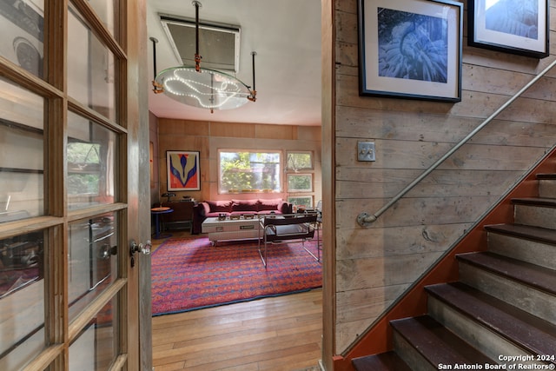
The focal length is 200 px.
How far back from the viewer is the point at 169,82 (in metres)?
2.30

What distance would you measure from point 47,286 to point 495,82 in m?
2.47

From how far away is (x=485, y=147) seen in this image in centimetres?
140

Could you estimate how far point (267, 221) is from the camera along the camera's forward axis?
108 inches

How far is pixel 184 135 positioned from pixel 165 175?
3.75ft

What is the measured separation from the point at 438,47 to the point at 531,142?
3.31 ft

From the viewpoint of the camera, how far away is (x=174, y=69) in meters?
1.97

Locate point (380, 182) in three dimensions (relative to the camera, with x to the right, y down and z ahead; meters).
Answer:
(0.63, -0.02, 1.25)

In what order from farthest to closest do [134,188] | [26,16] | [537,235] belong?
[537,235], [134,188], [26,16]

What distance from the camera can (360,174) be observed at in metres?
1.23

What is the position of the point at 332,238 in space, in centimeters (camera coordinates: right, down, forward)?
(33, 32, 122)

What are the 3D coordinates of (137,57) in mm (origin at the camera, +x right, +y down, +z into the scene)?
(-660, -601, 950)

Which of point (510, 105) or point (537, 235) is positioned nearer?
point (537, 235)

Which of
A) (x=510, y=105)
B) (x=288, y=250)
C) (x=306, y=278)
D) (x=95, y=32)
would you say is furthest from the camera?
(x=288, y=250)

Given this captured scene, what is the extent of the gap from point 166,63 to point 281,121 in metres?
3.21

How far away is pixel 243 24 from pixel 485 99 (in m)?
2.18

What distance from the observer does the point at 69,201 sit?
0.60 m

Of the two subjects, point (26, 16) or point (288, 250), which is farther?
point (288, 250)

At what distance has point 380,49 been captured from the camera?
4.00ft

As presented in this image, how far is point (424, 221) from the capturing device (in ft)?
4.35

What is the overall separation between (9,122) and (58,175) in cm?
14

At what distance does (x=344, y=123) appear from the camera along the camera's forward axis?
120cm

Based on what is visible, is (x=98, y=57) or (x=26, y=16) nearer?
(x=26, y=16)
